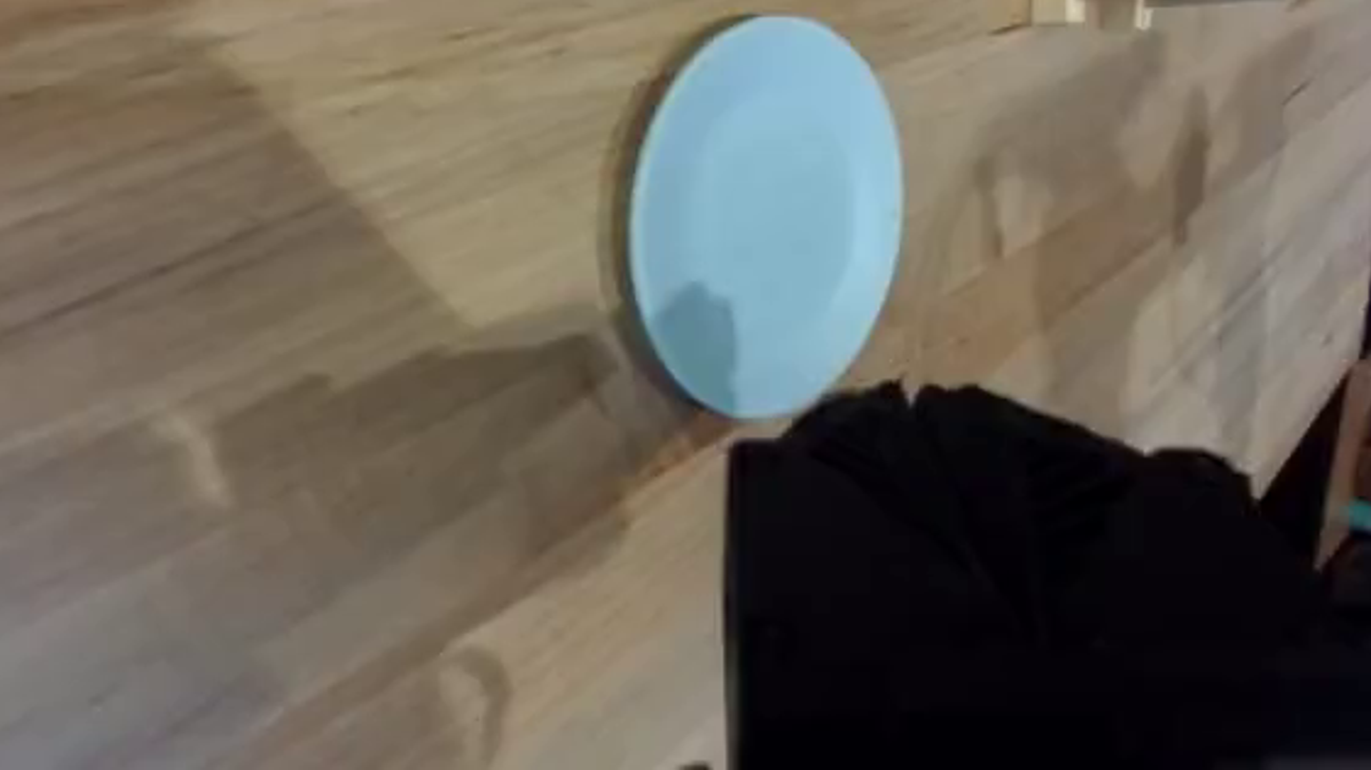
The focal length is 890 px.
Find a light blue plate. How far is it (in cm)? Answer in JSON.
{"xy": [771, 179], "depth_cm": 25.8}
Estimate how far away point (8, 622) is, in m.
0.150
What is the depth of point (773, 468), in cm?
16.4
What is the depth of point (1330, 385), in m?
0.874
